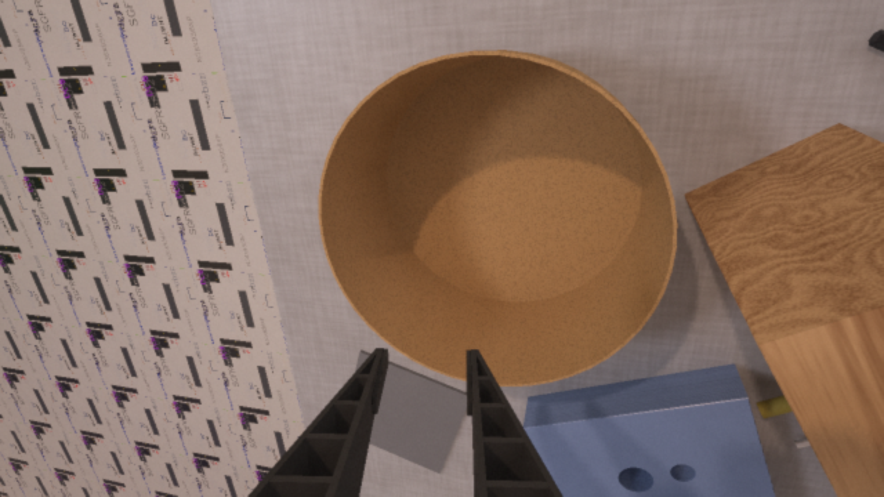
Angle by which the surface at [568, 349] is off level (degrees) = 86°
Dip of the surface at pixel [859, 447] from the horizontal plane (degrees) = 0°
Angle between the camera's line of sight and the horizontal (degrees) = 61°
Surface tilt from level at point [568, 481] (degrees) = 0°
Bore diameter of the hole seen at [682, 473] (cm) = 1.5 cm
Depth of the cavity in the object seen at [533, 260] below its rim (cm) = 7.6 cm
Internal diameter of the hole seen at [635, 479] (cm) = 2.2 cm
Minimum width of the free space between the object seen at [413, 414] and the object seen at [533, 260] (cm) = 8.6 cm
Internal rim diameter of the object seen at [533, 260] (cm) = 16.5 cm
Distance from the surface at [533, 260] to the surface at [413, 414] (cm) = 17.2 cm
